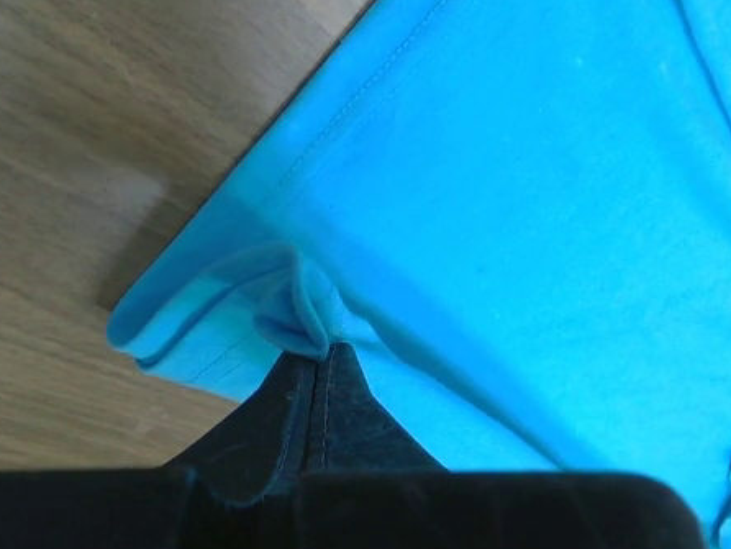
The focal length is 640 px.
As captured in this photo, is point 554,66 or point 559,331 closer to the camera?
point 554,66

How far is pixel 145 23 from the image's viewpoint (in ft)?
0.43

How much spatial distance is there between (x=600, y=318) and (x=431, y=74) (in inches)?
5.50

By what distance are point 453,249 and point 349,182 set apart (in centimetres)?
4.7

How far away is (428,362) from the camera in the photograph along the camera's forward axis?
9.26 inches

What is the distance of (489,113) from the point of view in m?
0.18

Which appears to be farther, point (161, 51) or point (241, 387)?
point (241, 387)

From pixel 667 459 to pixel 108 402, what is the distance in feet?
1.02

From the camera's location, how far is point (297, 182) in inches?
6.61

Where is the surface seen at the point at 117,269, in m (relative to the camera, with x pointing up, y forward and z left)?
(0.001, 0.165, 0.065)

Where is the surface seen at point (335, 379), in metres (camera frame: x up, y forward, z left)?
(-0.018, 0.113, 0.005)

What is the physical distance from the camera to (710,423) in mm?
356

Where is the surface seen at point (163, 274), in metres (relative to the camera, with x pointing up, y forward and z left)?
(0.000, 0.168, 0.053)

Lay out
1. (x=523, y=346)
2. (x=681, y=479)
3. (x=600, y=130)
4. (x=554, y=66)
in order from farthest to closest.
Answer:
(x=681, y=479), (x=523, y=346), (x=600, y=130), (x=554, y=66)

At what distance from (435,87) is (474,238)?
5.6 centimetres

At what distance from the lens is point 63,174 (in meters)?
0.14

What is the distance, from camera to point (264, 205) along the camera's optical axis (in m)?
0.17

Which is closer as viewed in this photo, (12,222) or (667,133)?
(12,222)

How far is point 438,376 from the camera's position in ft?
0.79

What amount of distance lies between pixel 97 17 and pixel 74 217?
4.8 centimetres

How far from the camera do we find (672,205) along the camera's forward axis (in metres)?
0.23

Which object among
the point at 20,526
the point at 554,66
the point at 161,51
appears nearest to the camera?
the point at 20,526

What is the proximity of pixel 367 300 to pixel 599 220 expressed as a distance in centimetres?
8.4
